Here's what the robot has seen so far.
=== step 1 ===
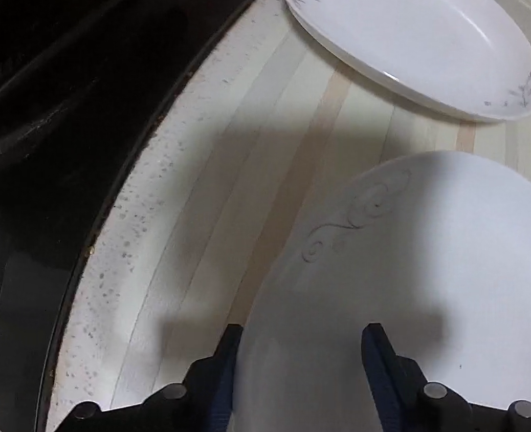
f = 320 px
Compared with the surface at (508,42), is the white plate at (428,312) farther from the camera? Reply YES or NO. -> NO
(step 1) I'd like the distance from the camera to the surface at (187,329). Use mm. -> The distance between the lens and the surface at (187,329) is 127 millimetres.
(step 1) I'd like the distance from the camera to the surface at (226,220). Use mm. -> From the lens, the surface at (226,220) is about 141 millimetres away.
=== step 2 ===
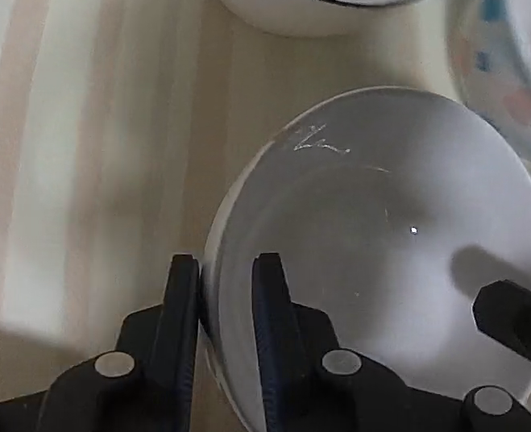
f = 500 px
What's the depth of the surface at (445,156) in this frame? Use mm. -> The camera sees the surface at (445,156) at a depth of 154 millimetres.
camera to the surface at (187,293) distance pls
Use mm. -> The range from the camera to the surface at (187,293) is 99 millimetres.
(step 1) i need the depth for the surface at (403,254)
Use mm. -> The photo places the surface at (403,254) at a depth of 124 millimetres.
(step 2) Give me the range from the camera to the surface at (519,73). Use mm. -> Seen from the camera, the surface at (519,73) lies at a depth of 198 millimetres.
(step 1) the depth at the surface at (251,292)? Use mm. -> The photo places the surface at (251,292) at a depth of 132 millimetres.
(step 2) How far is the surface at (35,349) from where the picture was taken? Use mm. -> The z-distance from the camera to the surface at (35,349) is 175 millimetres.
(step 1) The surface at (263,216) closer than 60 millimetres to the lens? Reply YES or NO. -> NO
